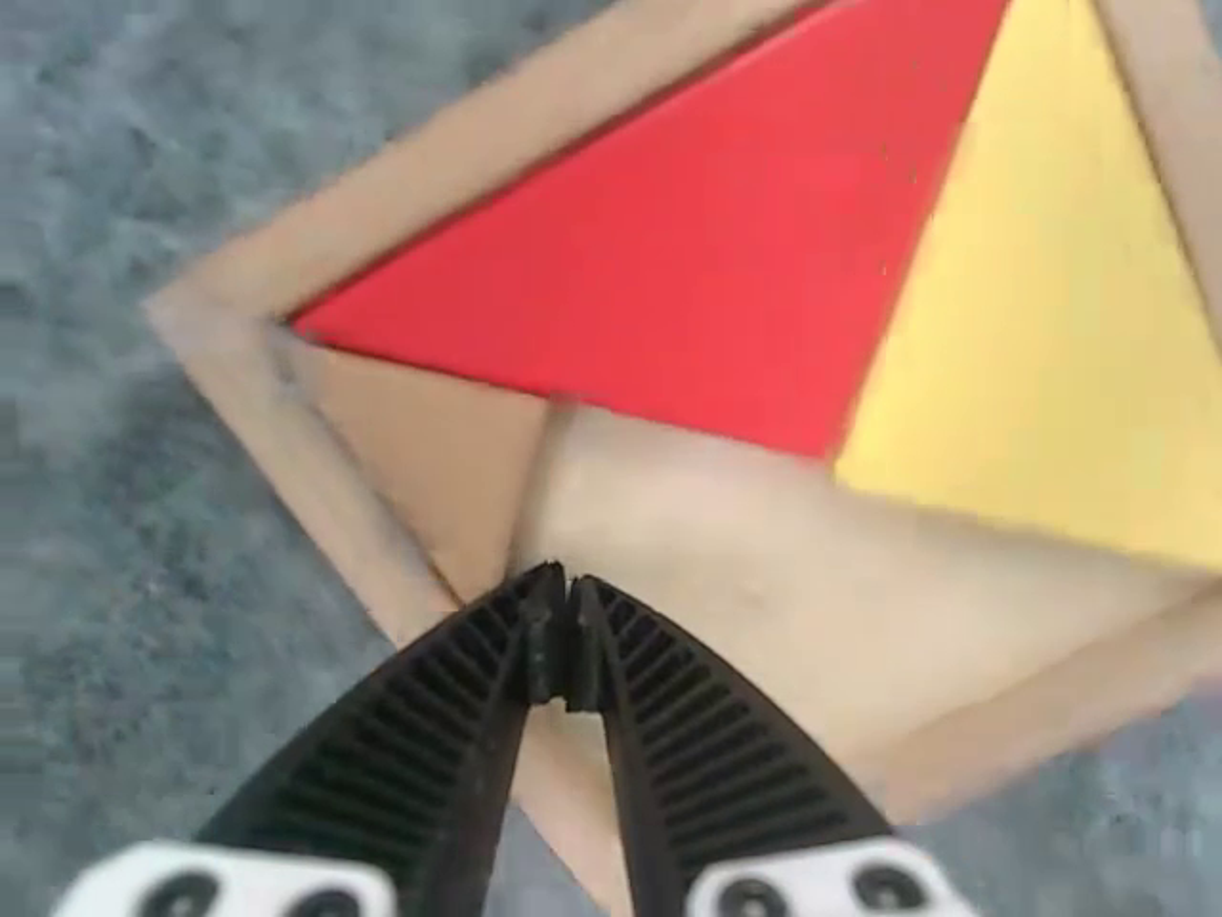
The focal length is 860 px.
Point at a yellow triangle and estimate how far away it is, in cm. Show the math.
Position in the image: (1032, 365)
Endpoints: (1026, 525), (1128, 108)
Size in pixels = sqrt((1128 - 1026)^2 + (525 - 108)^2) = 429 px
Actual size: about 5.8 cm
Depth = focal length * actual size / size in pixels = 860 * 5.8 / 429 = 11.6 cm
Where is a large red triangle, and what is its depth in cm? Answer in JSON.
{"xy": [707, 251], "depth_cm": 11.3}
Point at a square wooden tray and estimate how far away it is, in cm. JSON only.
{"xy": [327, 461], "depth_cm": 11.8}
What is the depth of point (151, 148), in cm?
10.6
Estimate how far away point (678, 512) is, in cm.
12.7
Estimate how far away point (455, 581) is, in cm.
12.7
